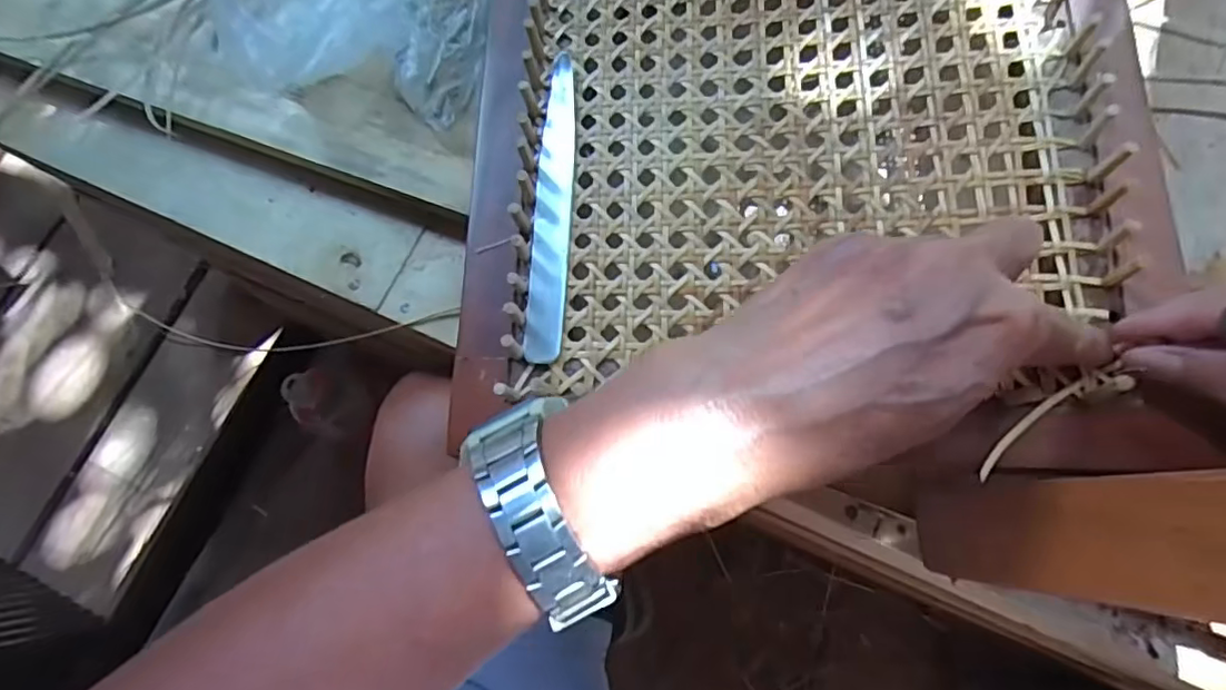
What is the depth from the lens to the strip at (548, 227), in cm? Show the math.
Edge pixels: (566, 54), (540, 365)
True size across the view ≈ 14.3 cm
Size in the image = √((566 - 540)² + (365 - 54)²) = 312 px
Focal length ≈ 630 px
Depth = focal length · true size / size in the image = 630 · 14.3 / 312 = 28.9 cm
